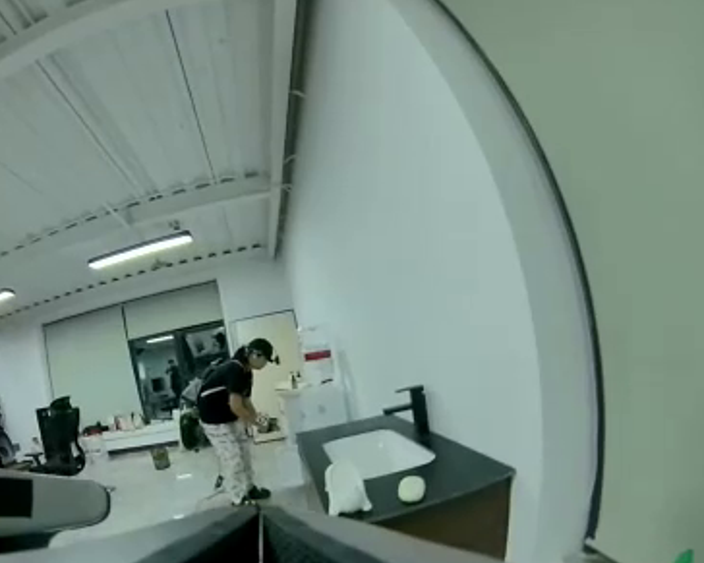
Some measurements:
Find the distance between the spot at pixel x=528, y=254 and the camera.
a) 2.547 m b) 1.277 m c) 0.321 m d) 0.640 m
d
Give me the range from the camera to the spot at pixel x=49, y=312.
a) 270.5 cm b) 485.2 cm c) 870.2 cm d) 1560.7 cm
a
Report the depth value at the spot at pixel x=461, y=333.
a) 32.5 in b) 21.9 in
a
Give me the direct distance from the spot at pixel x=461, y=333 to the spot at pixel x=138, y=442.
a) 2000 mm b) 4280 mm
b
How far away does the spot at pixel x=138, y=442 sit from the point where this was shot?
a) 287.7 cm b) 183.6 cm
a
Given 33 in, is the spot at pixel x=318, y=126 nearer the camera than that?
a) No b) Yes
a
